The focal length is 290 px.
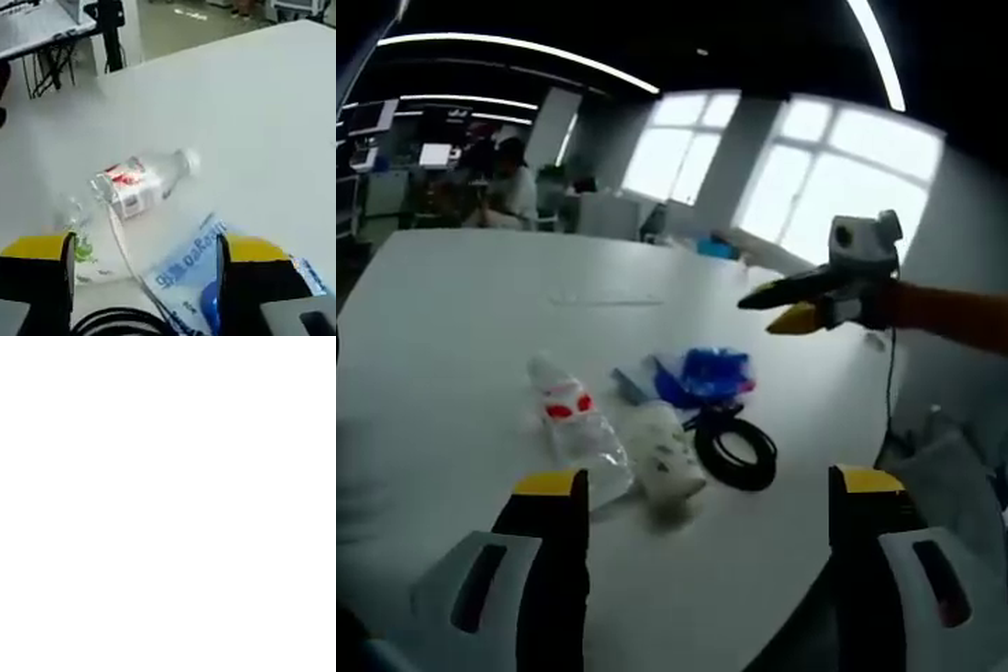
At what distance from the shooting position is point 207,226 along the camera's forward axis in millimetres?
289

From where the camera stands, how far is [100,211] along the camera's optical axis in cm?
26.3

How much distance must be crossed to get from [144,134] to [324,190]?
0.911 feet

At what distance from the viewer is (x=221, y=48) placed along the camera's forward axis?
68.7cm

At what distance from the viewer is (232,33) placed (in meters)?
2.91

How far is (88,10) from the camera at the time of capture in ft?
1.82

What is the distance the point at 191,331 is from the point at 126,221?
0.15 metres

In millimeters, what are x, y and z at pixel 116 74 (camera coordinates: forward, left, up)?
(606, 114, 204)

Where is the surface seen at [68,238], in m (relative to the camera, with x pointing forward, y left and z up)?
(0.105, 0.037, -0.028)

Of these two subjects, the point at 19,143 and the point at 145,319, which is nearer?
the point at 145,319

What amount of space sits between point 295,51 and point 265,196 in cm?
51.2

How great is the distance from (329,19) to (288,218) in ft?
13.69

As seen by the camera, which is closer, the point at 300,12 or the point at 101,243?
the point at 101,243

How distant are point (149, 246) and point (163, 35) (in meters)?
3.09

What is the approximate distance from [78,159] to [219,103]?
263 mm

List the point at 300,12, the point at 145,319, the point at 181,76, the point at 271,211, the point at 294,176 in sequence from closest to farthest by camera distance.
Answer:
the point at 145,319
the point at 271,211
the point at 294,176
the point at 181,76
the point at 300,12

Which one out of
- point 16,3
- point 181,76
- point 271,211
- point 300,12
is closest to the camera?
point 271,211

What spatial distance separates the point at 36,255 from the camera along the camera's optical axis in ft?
0.29

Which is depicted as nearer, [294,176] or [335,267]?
[335,267]

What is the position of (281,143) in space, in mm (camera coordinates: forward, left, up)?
(416, -173, 32)

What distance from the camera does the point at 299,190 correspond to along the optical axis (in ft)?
1.14

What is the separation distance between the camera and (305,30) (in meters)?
0.80

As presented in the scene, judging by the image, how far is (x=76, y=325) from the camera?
0.767 feet
